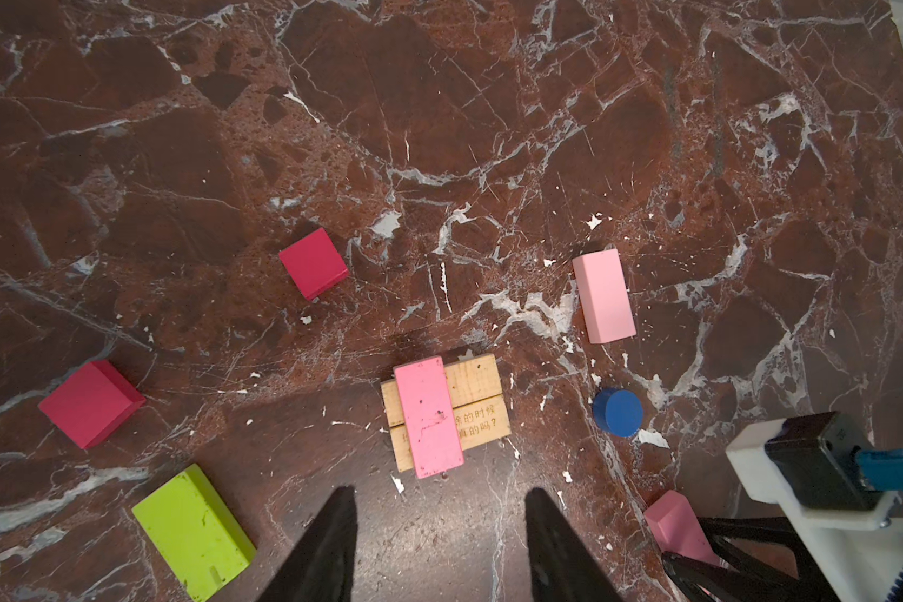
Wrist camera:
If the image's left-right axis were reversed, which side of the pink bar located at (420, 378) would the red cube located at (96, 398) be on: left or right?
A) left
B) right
B) right
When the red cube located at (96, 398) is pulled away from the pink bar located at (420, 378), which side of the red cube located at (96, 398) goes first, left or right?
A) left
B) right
A) left
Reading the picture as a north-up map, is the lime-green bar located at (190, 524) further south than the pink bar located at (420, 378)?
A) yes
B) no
A) yes
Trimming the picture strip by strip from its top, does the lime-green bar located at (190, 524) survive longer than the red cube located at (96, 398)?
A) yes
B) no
A) yes
